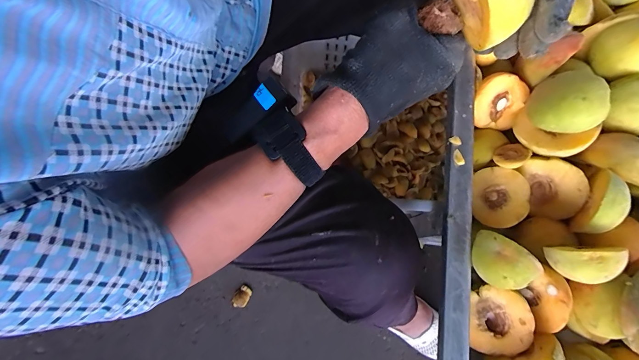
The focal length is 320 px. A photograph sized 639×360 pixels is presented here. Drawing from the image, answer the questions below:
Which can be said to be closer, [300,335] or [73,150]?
[73,150]

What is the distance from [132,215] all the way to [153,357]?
0.683m

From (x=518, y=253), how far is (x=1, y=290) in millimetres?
332

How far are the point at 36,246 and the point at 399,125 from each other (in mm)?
641

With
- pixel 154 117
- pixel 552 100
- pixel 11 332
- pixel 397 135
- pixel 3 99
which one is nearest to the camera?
pixel 3 99

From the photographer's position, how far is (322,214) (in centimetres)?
30.2

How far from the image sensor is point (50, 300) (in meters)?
0.177

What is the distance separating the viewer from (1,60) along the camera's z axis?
0.138 meters

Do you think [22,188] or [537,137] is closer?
[22,188]

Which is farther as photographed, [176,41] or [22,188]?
[176,41]

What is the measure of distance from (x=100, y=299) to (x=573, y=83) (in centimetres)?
40.0

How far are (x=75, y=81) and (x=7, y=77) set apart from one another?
3.4 cm

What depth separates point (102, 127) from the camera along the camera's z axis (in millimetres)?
200

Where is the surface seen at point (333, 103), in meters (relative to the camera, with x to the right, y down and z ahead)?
(0.011, -0.060, 0.248)

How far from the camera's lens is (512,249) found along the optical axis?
258mm

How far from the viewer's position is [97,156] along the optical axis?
7.60 inches

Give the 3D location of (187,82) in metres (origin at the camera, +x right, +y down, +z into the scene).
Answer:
(-0.117, -0.087, 0.280)

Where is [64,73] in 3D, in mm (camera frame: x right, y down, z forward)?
(-133, -56, 165)

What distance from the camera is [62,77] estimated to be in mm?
164

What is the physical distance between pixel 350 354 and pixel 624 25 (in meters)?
0.696

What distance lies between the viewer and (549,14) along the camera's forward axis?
0.711 feet

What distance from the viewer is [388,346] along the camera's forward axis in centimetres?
69.3

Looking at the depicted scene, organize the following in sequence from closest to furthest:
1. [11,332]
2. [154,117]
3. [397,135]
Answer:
[11,332]
[154,117]
[397,135]
